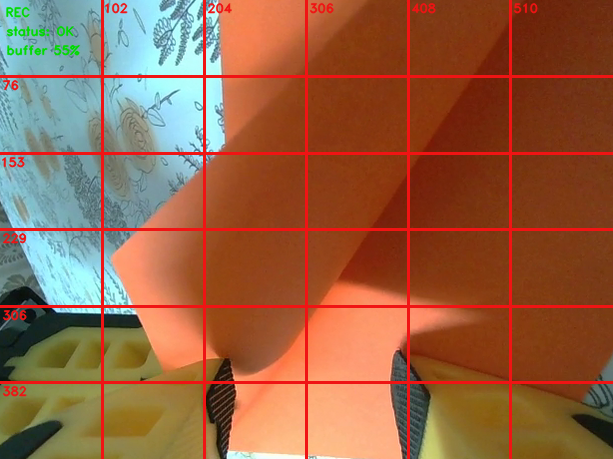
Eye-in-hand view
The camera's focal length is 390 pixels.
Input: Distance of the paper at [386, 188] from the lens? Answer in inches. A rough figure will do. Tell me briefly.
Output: 3 inches or so.
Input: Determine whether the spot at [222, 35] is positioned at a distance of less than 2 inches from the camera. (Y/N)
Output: N
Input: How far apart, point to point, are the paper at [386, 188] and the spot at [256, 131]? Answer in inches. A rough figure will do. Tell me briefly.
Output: About 1 inch.
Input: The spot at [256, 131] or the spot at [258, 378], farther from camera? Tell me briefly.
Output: The spot at [258, 378] is further away.
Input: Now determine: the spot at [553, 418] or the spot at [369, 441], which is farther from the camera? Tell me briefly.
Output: That's the spot at [369, 441].
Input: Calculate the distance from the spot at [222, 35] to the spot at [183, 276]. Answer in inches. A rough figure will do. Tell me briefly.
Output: That's roughly 2 inches.
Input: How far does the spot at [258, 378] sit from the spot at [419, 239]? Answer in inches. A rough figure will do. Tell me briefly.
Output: ~2 inches
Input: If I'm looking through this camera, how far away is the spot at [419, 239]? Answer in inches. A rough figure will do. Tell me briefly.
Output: That's 3 inches.
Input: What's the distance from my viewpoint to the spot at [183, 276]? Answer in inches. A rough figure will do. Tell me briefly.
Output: It's 3 inches away.
